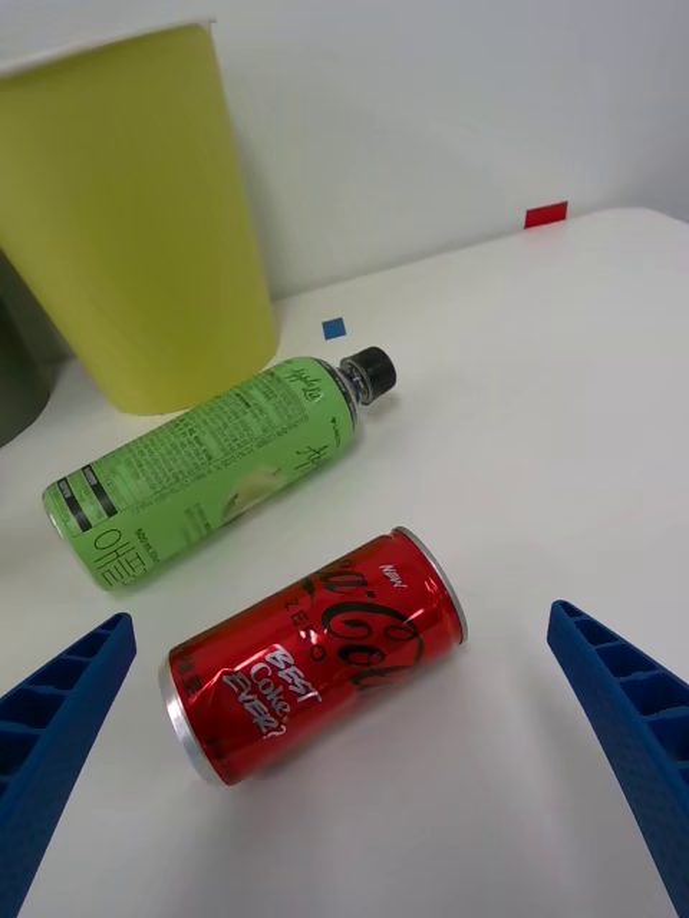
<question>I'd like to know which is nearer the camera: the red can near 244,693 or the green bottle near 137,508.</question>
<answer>red can</answer>
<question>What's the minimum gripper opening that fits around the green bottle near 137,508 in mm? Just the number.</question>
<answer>59</answer>
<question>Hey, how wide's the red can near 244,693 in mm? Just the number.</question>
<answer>48</answer>
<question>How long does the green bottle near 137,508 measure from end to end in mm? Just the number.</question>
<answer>204</answer>
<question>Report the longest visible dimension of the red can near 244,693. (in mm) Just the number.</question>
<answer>103</answer>
